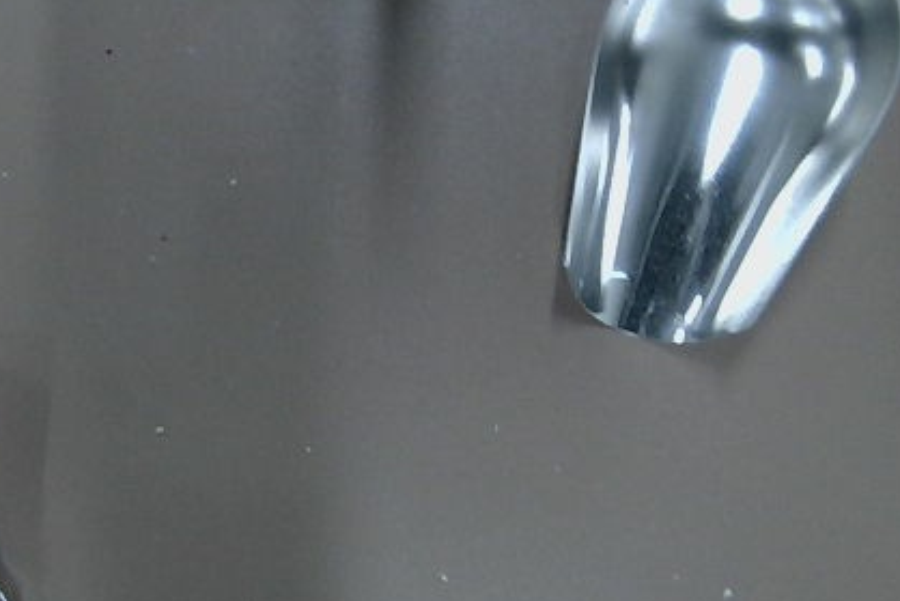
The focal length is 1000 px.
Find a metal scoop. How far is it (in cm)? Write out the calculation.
Position in the image: (750, 59)
Endpoints: (603, 29), (857, 156)
Apparent size = √((857 − 603)² + (156 − 29)²) = 284 px
True size ≈ 9.6 cm
Depth = focal length × true size / apparent size = 1000 × 9.6 / 284 = 33.8 cm
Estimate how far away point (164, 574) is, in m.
0.371
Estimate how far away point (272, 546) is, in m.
0.370
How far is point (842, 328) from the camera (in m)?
0.366
